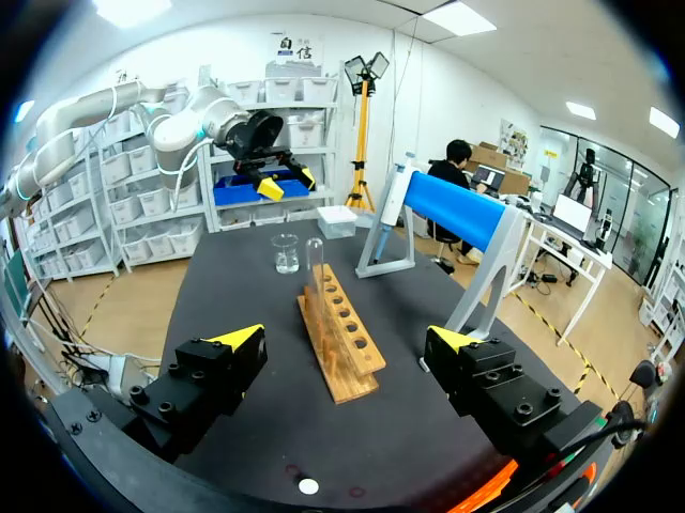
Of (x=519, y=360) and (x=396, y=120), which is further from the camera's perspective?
(x=396, y=120)

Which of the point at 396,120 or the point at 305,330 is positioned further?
the point at 396,120

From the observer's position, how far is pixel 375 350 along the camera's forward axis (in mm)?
269

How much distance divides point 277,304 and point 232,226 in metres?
1.678

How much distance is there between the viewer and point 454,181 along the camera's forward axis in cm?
150.2

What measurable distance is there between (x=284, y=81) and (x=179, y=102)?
950 millimetres

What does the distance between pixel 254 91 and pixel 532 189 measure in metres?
4.457

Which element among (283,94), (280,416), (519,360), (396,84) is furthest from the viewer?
(396,84)

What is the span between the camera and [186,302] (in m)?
0.419

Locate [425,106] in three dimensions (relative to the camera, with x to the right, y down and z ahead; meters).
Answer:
(1.047, -1.917, 2.452)

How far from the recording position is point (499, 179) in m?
1.717

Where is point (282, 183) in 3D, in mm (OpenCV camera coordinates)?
(-541, -553, 1775)

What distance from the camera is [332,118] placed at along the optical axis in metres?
2.021

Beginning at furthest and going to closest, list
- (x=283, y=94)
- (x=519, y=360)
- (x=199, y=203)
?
(x=199, y=203) → (x=283, y=94) → (x=519, y=360)

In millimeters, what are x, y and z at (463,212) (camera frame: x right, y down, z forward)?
(170, -55, 295)

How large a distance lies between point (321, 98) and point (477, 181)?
1673mm

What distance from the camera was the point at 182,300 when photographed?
0.422 m

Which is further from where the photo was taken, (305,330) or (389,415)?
(305,330)

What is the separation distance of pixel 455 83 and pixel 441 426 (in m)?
3.755

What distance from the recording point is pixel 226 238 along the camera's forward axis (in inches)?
27.76

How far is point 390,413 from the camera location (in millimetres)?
257

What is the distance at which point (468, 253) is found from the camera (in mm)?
1952

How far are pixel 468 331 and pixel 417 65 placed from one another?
10.447ft
